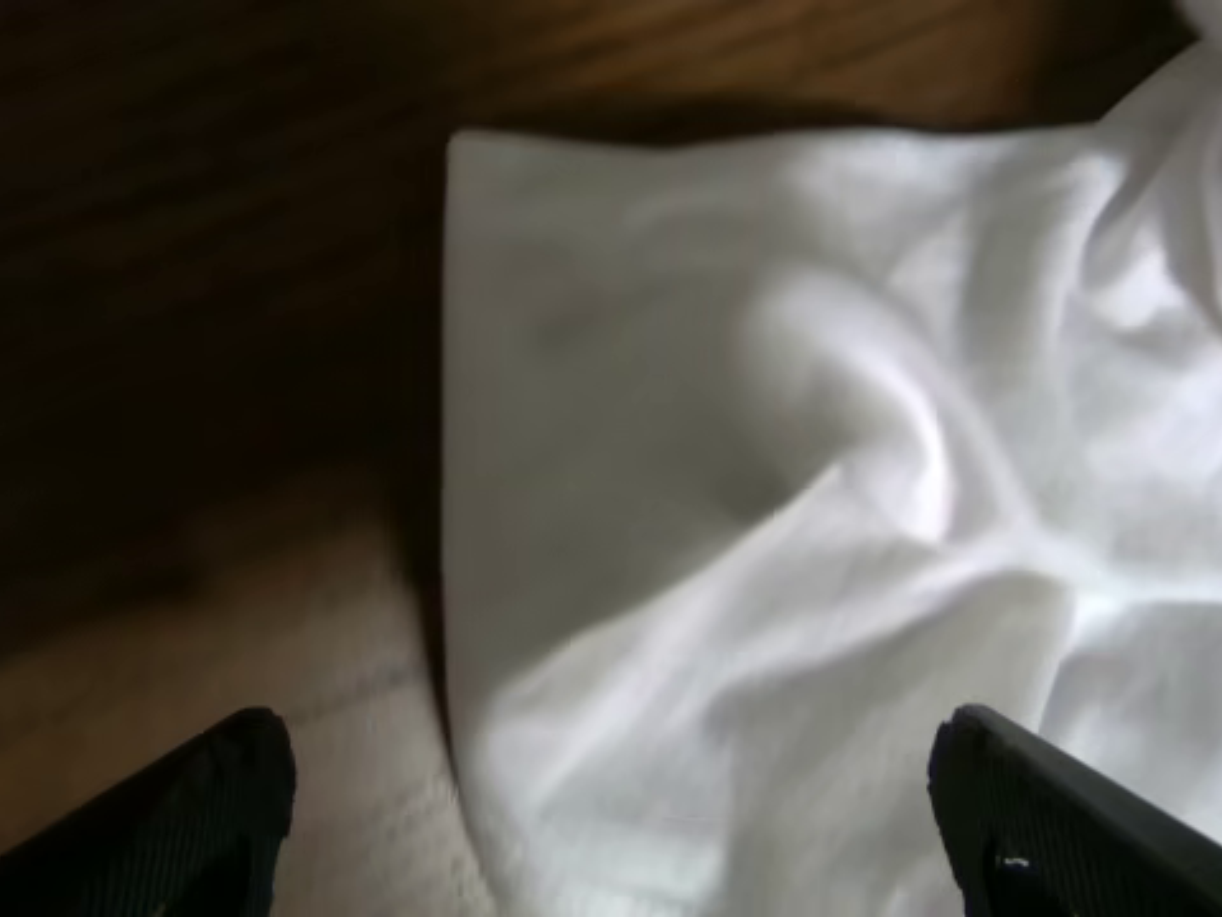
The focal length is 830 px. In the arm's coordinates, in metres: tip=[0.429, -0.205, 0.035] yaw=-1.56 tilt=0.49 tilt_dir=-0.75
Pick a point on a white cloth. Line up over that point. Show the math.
White cloth: pixel (866, 459)
Where the gripper would land: (548, 674)
Gap right in the image ~ 0.051 m
Gap up in the image ~ 0.029 m
Image right, in the arm's axes = (cos(yaw), sin(yaw)) = (cos(-1.56), sin(-1.56)) = (0.011, -1.000)
Image up, in the arm's axes = (-sin(yaw), cos(yaw)) = (1.000, 0.011)
Move = gap right * image right + gap up * image up = 0.051 * (0.011, -1.000) + 0.029 * (1.000, 0.011) = (0.030, -0.051) m
New position = tip + move = (0.429, -0.205) + (0.030, -0.051) = (0.459, -0.256) m
Distance to move = sqrt(0.030**2 + (-0.051)**2) = 0.059 m
Already lined up (within 0.02 m)? 0.059 >= 0.02, so no
